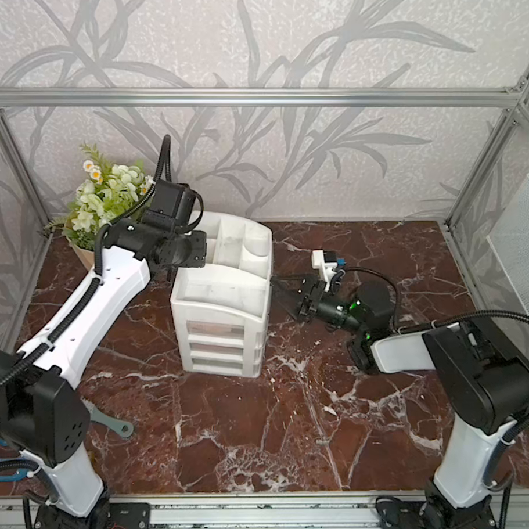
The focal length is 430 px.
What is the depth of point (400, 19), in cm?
85.9
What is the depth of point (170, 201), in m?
0.63
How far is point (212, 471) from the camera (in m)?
0.81
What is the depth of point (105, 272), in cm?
53.5
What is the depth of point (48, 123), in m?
1.03
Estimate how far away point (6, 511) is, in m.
0.78
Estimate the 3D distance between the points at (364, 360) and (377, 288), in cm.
13.0
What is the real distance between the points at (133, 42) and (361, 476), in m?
0.98
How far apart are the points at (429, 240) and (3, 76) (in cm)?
114.0
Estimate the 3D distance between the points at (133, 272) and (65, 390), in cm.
16.3
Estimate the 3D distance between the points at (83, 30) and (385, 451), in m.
1.04
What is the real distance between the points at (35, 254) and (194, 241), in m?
0.69
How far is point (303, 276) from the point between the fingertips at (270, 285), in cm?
8.4
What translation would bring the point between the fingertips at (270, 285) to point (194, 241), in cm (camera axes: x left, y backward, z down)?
14.2, 11.1, -8.5
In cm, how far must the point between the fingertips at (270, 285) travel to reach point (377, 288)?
20.8
